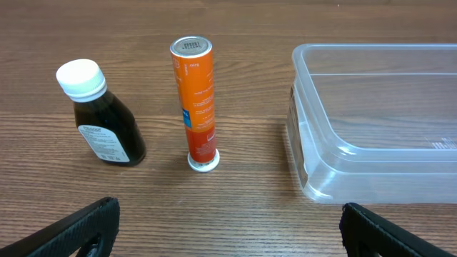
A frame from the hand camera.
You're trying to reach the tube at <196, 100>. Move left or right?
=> The answer is left.
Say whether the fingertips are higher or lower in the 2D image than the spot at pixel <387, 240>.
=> The fingertips are higher in the 2D image.
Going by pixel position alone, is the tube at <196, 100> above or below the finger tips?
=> The tube at <196, 100> appears above the finger tips in the image.
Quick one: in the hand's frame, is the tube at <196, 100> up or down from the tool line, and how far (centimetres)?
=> About 1.6 centimeters up.
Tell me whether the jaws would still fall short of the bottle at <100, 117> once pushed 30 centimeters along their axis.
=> No
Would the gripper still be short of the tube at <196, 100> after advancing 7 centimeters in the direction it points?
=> Yes
